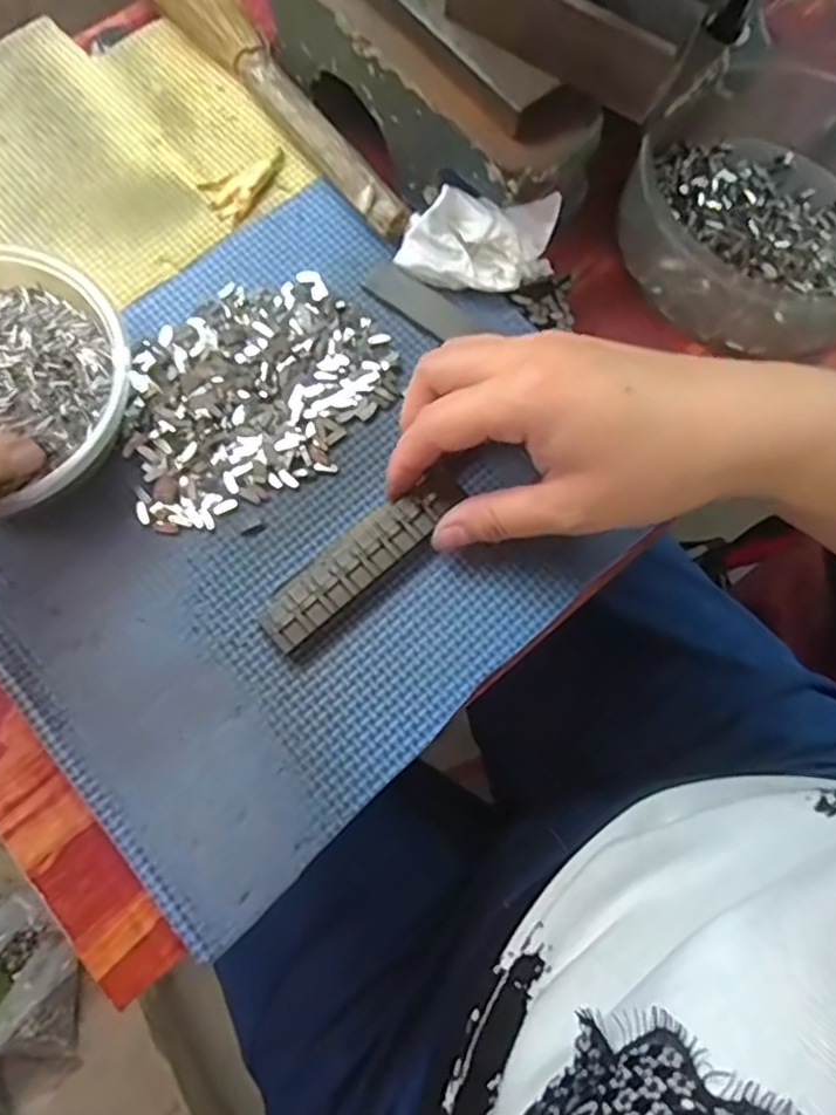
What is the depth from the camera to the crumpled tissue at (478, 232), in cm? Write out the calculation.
Edges: (393, 261), (552, 272)
True size parallel to the image plane: about 7.2 cm
Apparent size = sqrt((552 - 393)^2 + (272 - 261)^2) = 159 px
Focal length: about 730 px
Distance = focal length * true size / apparent size = 730 * 7.2 / 159 = 33.1 cm
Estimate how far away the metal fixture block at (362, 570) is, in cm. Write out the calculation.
Edges: (268, 637), (453, 476)
True size parallel to the image plane: about 10.1 cm
Apparent size = sqrt((453 - 268)^2 + (637 - 476)^2) = 245 px
Distance = focal length * true size / apparent size = 730 * 10.1 / 245 = 30.1 cm
